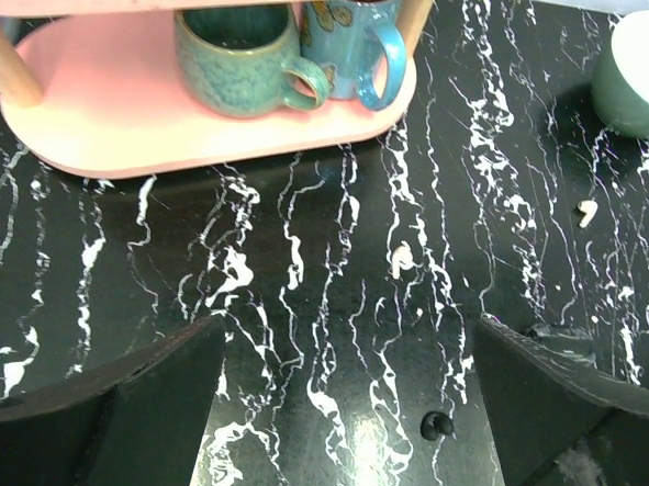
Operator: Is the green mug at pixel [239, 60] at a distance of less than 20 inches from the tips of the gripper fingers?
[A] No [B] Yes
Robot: B
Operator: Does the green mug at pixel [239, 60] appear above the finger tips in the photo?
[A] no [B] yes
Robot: B
